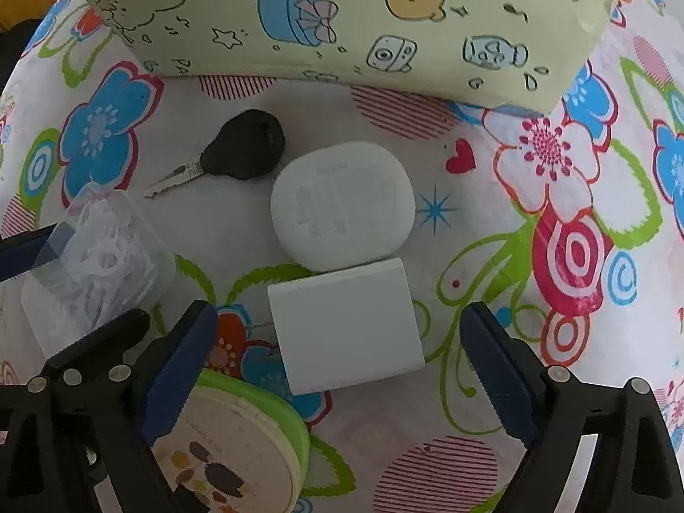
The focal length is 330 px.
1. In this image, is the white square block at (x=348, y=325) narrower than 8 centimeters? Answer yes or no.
yes
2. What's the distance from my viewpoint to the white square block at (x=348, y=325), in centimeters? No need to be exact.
About 10 centimeters.
